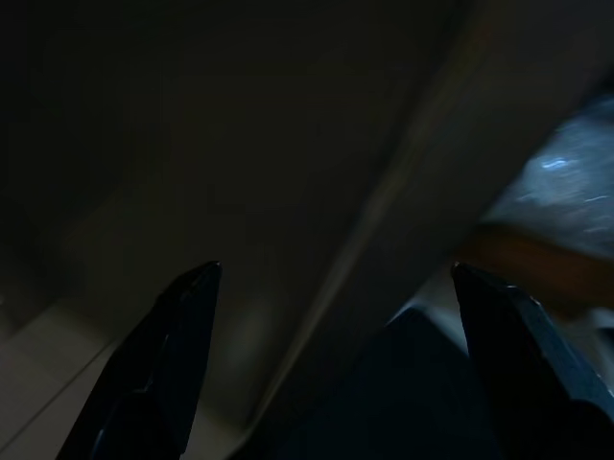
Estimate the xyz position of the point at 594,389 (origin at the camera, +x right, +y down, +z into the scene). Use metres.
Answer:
(0.048, 0.026, 0.064)

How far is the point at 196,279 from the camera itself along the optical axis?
0.309 ft

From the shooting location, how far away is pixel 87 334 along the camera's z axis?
835mm

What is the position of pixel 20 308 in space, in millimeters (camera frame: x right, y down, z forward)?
(-619, 162, 813)

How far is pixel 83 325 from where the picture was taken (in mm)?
816

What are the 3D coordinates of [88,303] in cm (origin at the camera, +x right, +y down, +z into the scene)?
(-43.7, 14.0, 75.5)

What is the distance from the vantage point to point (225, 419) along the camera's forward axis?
0.755m

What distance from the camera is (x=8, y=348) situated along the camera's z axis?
0.813m

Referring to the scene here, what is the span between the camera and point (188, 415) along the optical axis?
8.4 cm

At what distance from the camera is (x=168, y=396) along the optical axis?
0.236 ft

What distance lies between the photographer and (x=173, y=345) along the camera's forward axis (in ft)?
0.245

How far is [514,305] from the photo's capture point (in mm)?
80
